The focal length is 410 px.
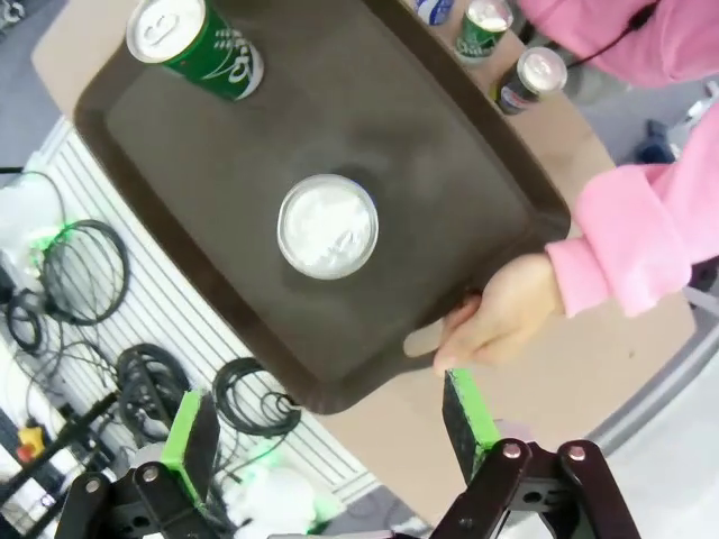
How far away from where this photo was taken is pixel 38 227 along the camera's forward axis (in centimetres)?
65.9

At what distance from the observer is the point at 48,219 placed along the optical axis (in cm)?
68.1

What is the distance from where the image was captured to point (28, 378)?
2.451 feet

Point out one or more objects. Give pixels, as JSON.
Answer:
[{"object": "tray", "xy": [448, 168]}, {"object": "green can", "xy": [192, 38]}]

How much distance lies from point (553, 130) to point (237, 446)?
828 mm

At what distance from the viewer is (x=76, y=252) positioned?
72.3 centimetres

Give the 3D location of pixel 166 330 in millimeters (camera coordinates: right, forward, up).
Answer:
(-388, 753, -102)

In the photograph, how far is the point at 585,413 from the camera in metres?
0.584

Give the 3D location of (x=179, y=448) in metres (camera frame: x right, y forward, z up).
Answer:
(-0.051, 0.101, -0.048)

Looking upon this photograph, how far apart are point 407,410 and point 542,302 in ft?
1.190

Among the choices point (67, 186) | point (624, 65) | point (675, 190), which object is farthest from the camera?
point (67, 186)

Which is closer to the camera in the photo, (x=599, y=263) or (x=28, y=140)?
(x=599, y=263)

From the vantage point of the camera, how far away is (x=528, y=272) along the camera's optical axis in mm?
290

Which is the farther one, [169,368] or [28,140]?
[28,140]

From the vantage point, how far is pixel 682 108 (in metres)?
1.252

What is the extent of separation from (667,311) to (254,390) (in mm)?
766

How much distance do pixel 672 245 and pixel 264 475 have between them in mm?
794

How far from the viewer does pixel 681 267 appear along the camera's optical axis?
24.4 centimetres
